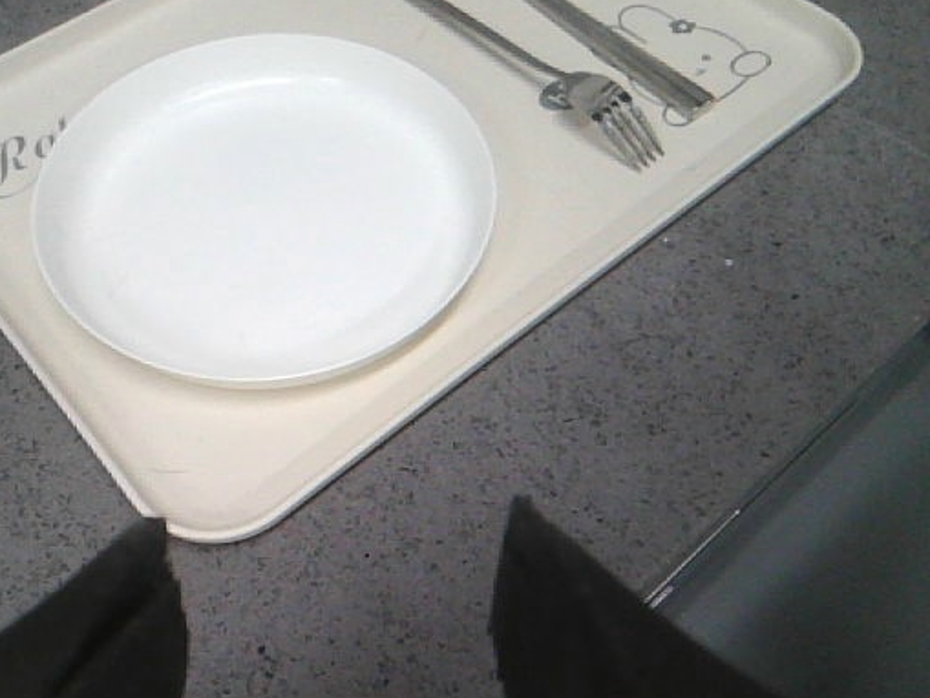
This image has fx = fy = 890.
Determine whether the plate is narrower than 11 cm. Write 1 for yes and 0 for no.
0
